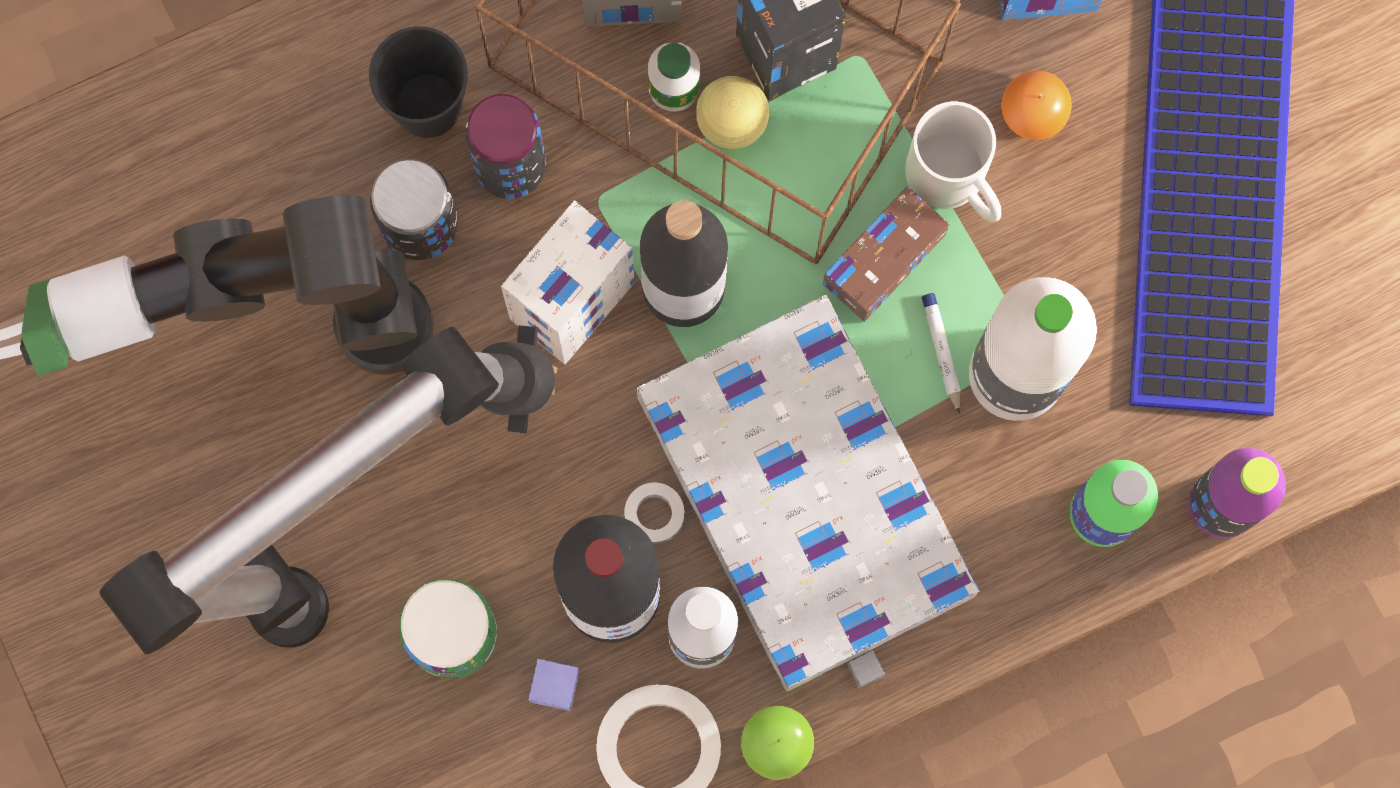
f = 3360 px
The picture puts the marker seen at <942, 348> at a depth of 3.05 metres.
The spot at <1109, 518> is at a depth of 2.91 metres.
The segment joining the bottle seen at <683, 264> and the marker seen at <942, 348> has a length of 0.32 metres.
As far as I can tell, the bottle seen at <683, 264> is 2.85 metres from the camera.
In camera coordinates, the spot at <210, 245> has a depth of 2.84 metres.
